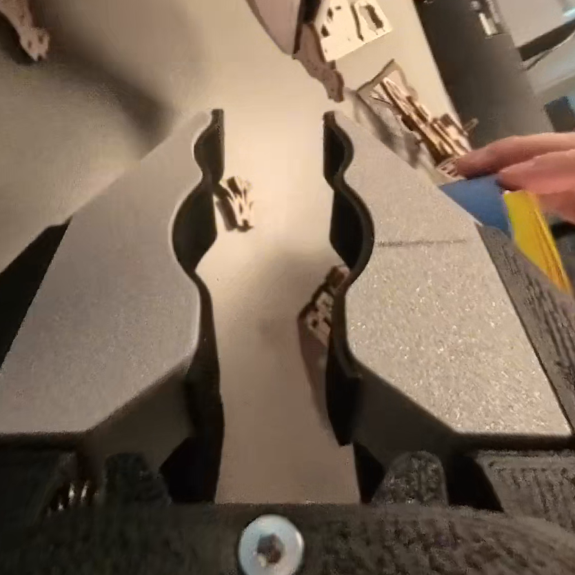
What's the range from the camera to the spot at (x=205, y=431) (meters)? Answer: 0.160
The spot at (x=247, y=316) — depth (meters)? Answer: 0.187
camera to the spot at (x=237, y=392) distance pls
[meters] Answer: 0.174
